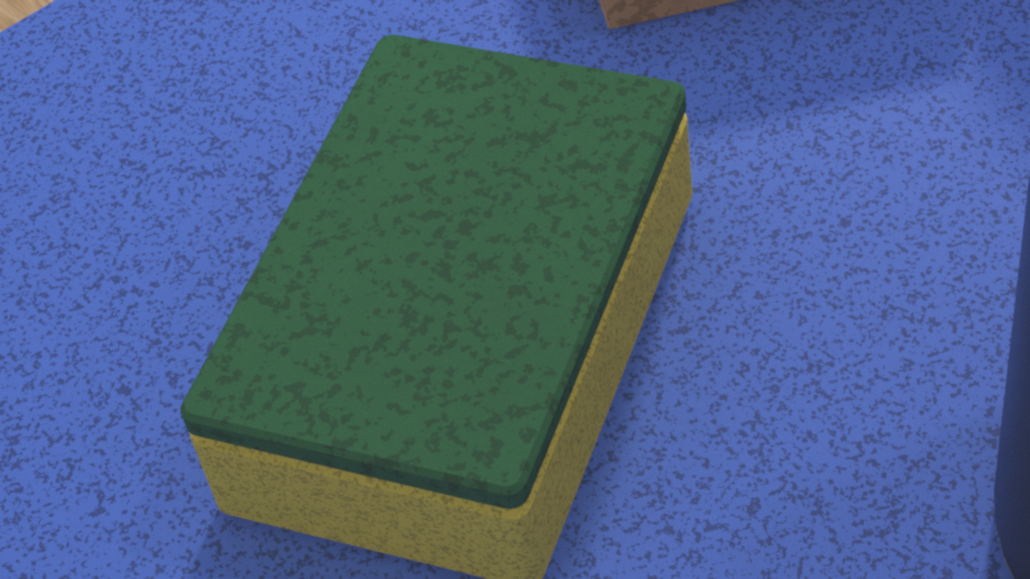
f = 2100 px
the spot at (354, 466) to the sponge seen at (447, 307) straight line (cm) = 3.3
distance camera to the spot at (405, 461) (cm) = 33.6
distance camera to the sponge seen at (447, 307) (cm) = 35.5
the spot at (472, 512) depth estimate (cm) = 33.9
measured depth of the spot at (802, 471) (cm) = 36.3
the spot at (29, 298) to the spot at (319, 292) dist (cm) = 7.7
